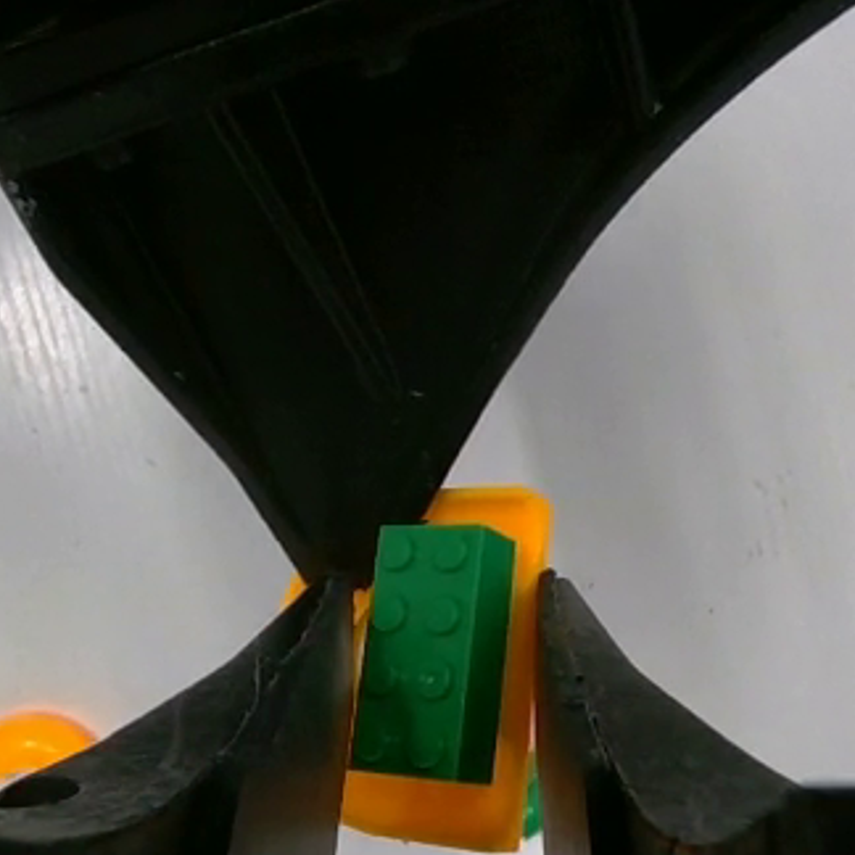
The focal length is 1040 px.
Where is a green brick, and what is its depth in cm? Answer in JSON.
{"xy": [431, 650], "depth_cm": 13.0}
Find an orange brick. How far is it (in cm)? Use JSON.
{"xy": [473, 806], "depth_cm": 13.3}
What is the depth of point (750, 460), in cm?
34.5
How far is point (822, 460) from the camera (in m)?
0.348
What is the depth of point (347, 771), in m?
0.132
